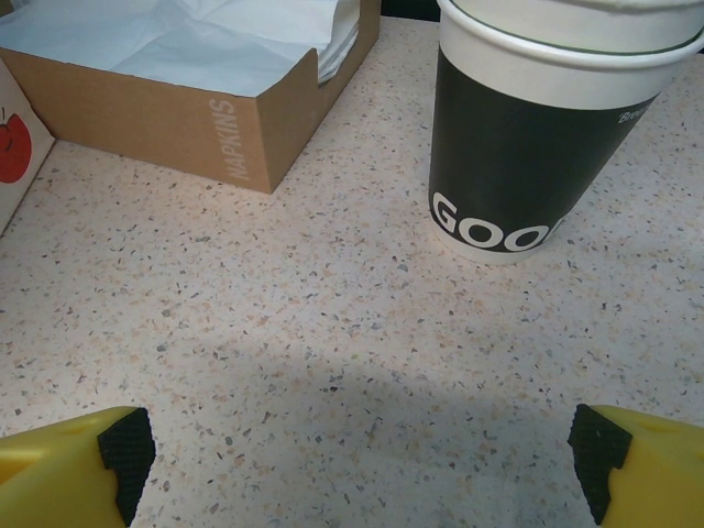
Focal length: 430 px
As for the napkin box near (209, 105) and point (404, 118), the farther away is point (404, 118).
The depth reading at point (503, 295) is 0.20 m.
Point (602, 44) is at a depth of 0.11 m.
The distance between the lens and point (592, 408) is 0.09 m.
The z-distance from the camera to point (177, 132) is 0.22 m.
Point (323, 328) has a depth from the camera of 0.19 m.
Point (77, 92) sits 0.23 m from the camera.
